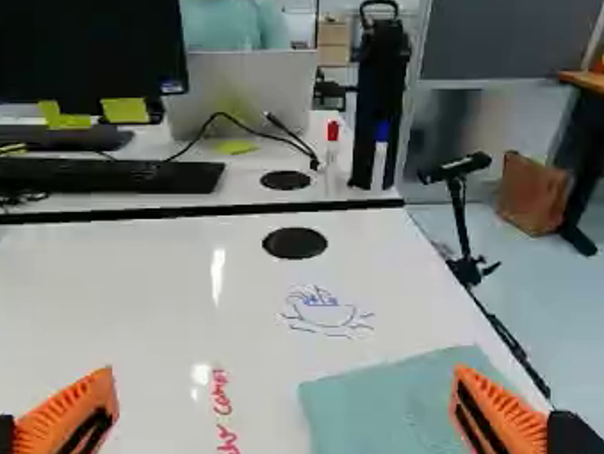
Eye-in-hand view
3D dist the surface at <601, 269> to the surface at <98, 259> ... 2164 mm
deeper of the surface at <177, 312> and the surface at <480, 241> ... the surface at <480, 241>
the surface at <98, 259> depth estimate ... 549 mm
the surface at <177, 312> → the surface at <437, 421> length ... 282 mm
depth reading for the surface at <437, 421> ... 321 mm
